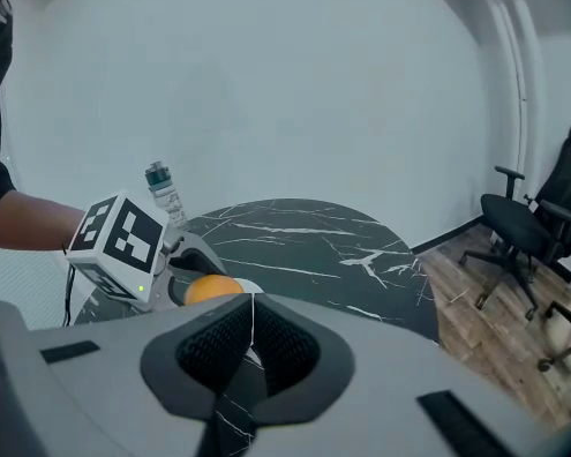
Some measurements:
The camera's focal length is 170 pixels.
distance from camera to pixel 362,185? Tell me briefly.
It's 882 mm away.
Does pixel 323,163 appear closer to the camera than pixel 185,103 in this picture? Yes or no?
no
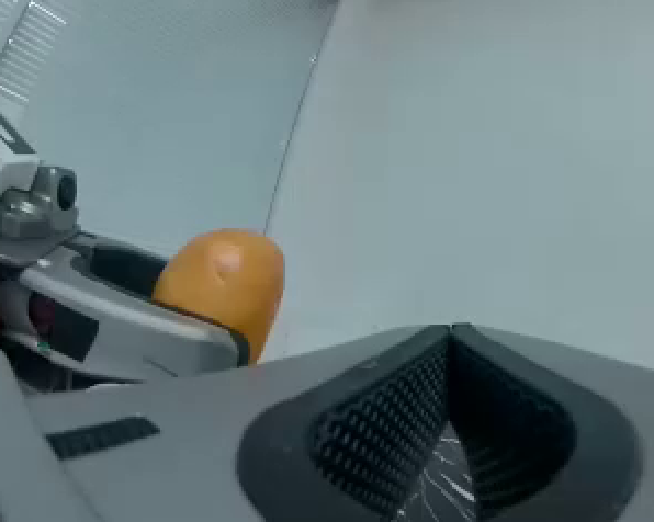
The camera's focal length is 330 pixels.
distance from camera to pixel 297,211? Tell me briefly.
It's 1562 mm away.
Does pixel 176,347 appear closer to the camera than pixel 334,27 in this picture? Yes or no?
yes
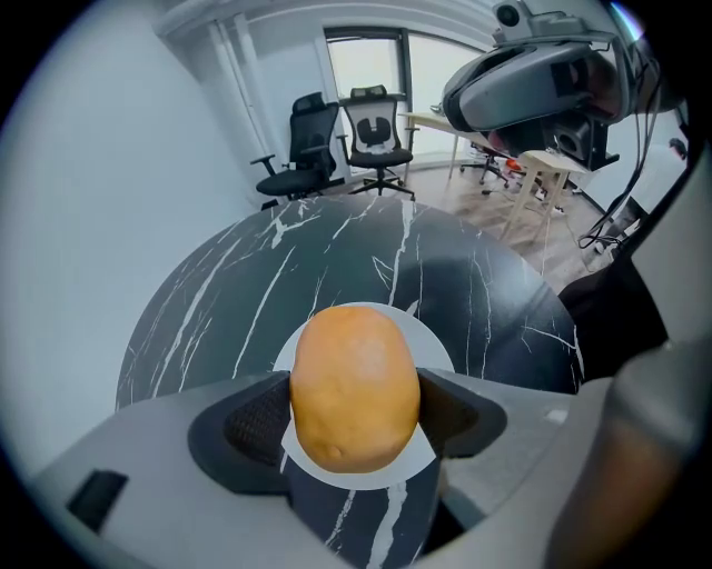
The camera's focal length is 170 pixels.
distance from camera to pixel 487,299? Tell me briefly.
It's 154 mm away.
Does pixel 388,146 appear closer to the camera than pixel 512,278 in this picture? Yes or no?
no
